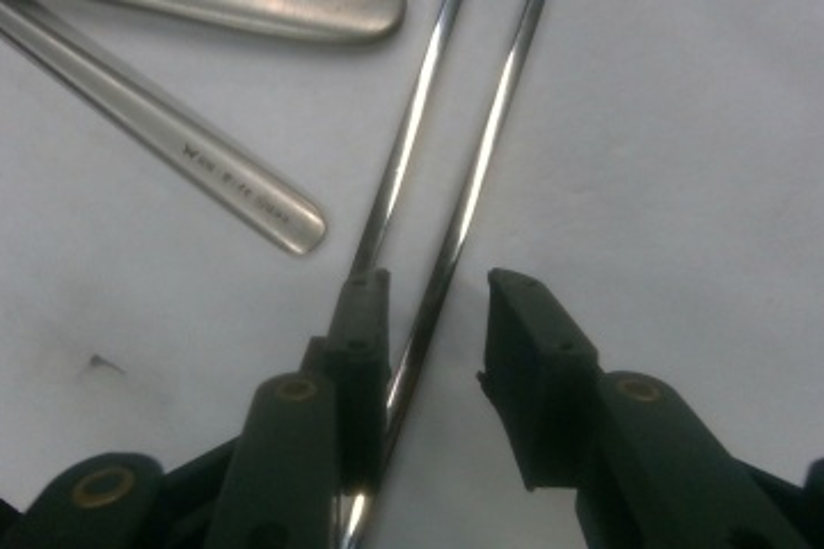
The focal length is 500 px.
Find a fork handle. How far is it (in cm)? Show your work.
Location: (209, 161)
Opposite edges: (131, 134), (158, 97)
Size in pixels = √((158 − 131)² + (134 − 97)²) = 46 px
Actual size ≈ 1.1 cm
Distance from the camera = focal length × actual size ÷ size in pixels = 500 × 1.1 ÷ 46 = 12.0 cm
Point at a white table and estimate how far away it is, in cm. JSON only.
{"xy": [712, 147], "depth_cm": 12.1}
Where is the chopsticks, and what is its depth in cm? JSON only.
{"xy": [461, 195], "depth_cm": 12.3}
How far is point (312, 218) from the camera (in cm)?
12.2
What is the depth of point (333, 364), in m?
0.072
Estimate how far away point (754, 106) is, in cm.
12.0
